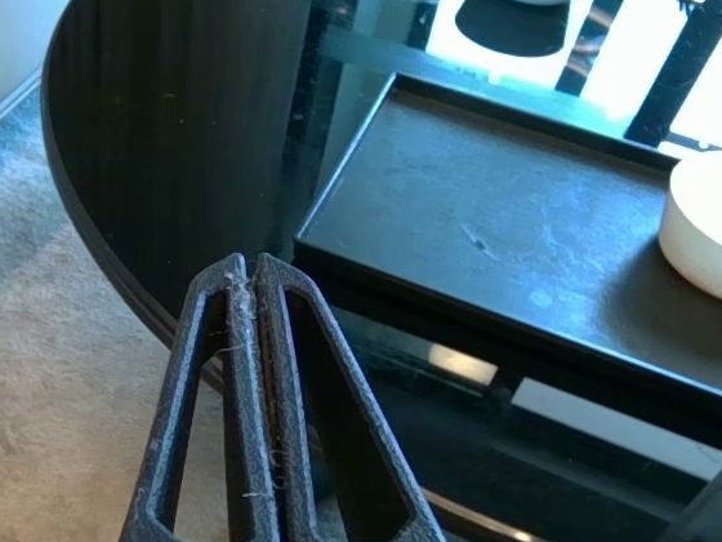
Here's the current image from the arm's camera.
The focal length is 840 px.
What's the z-distance of pixel column 482, row 114 from the camera, in cm? Number only. Answer: 72.5
What is the Euclidean distance between pixel column 384, row 314 and pixel column 558, row 240, in cm? Number only. Answer: 15.0
Quick one: depth of pixel column 138, row 92, in cm? Number only. Answer: 66.8
Give me the depth of pixel column 141, row 243. Report lengths in cm. Number only. Answer: 53.9
